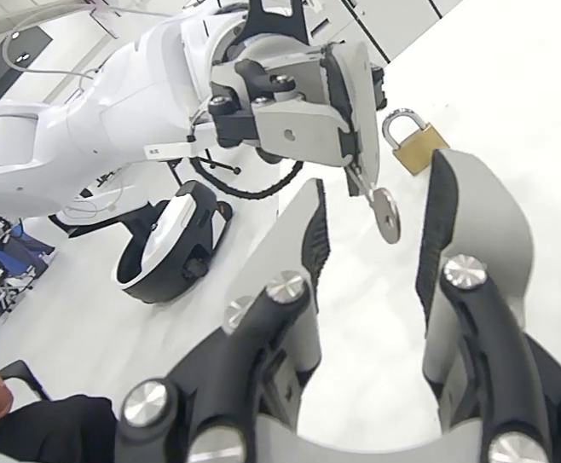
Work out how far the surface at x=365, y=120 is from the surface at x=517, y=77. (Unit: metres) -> 0.26 m.
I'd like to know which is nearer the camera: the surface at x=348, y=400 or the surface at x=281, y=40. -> The surface at x=281, y=40.
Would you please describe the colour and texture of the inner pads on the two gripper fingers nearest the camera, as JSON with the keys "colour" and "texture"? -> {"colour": "black", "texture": "ridged"}
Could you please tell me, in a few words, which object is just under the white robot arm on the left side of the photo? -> A black and white headset
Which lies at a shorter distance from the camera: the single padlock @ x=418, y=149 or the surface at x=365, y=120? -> The surface at x=365, y=120.
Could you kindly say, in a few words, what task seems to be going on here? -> Unlocking a padlock with a key
